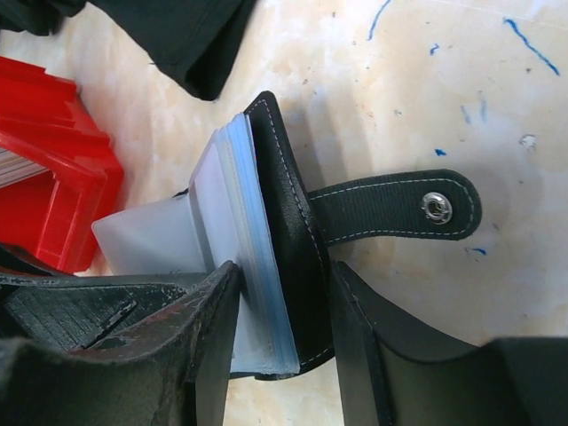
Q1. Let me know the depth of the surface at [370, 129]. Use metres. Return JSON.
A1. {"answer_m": 0.144}

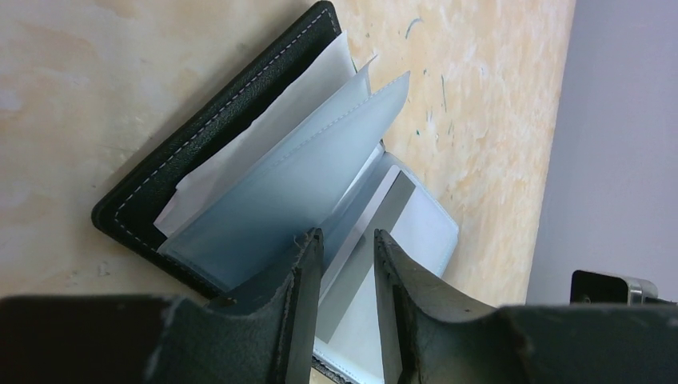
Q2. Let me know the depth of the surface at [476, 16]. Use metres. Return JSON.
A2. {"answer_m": 0.240}

